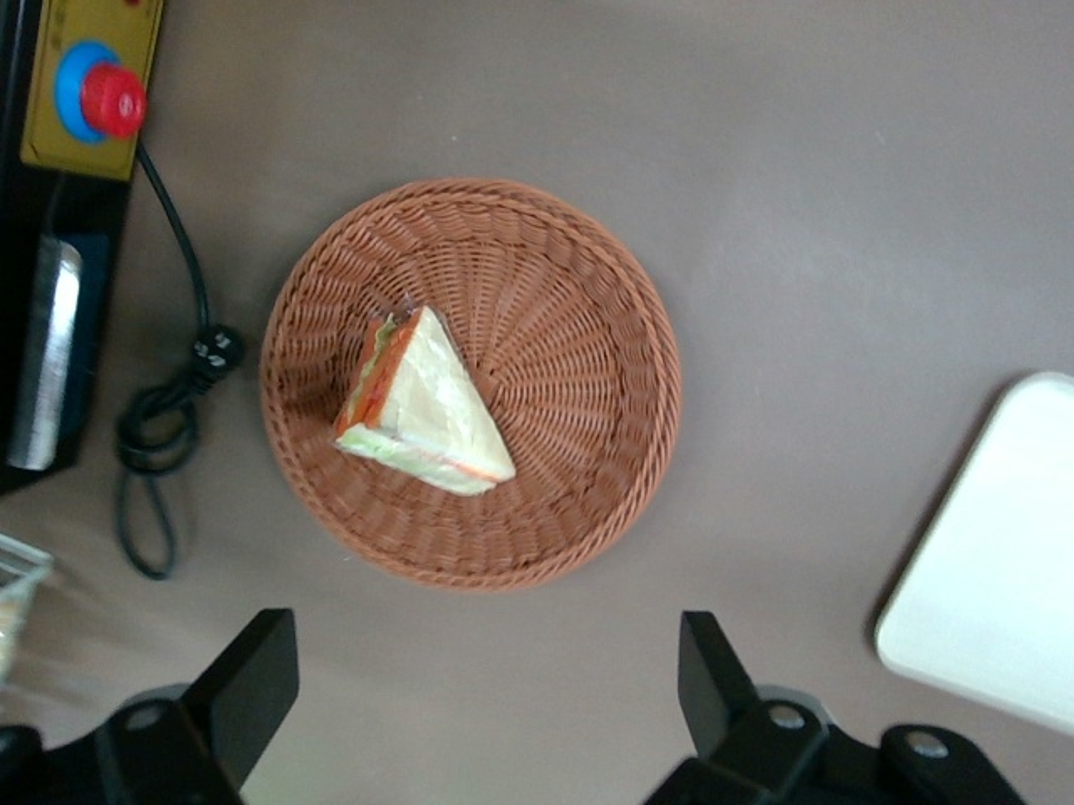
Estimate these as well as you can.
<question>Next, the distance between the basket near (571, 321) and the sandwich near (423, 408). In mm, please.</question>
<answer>~132 mm</answer>
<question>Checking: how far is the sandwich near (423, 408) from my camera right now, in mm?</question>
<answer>~409 mm</answer>
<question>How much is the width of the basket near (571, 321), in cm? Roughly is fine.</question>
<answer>~29 cm</answer>
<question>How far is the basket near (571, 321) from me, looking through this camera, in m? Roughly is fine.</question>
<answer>~0.47 m</answer>
